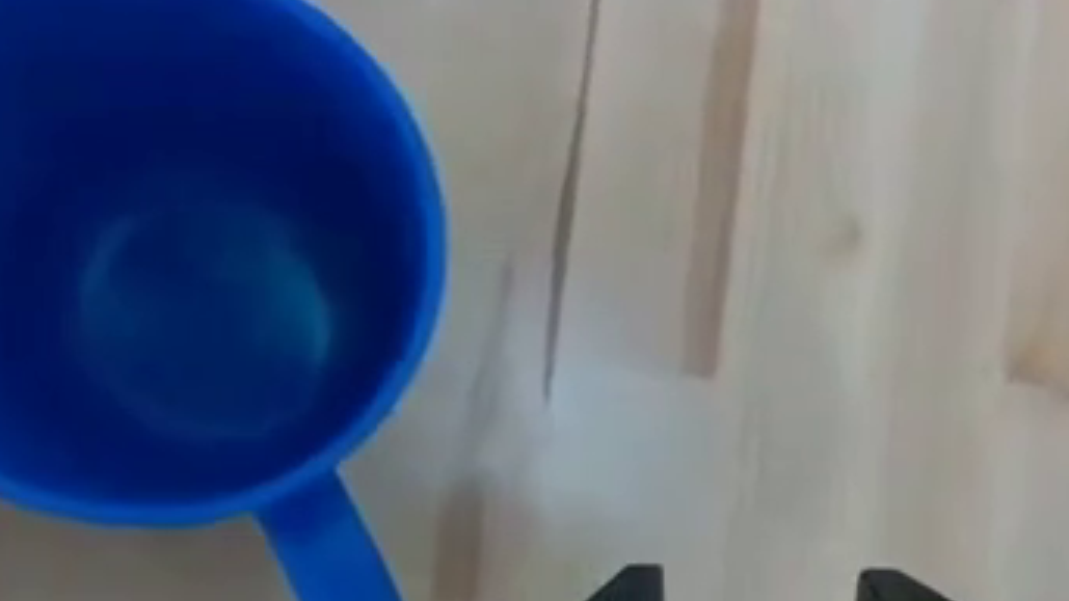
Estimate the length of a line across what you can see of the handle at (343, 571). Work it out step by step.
Actual size ≈ 1.4 cm
Opposite edges: (297, 595), (378, 555)
Size in pixels = √((378 − 297)² + (595 − 555)²) = 90 px
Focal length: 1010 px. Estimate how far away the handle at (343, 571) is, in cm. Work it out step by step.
Distance = focal length × actual size / size in pixels = 1010 × 1.4 / 90 = 15.7 cm
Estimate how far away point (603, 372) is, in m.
0.262
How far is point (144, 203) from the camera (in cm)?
22.3
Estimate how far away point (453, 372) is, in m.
0.251
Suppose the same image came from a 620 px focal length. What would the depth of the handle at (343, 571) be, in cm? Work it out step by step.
Distance = focal length × actual size / size in pixels = 620 × 1.4 / 90 = 9.6 cm
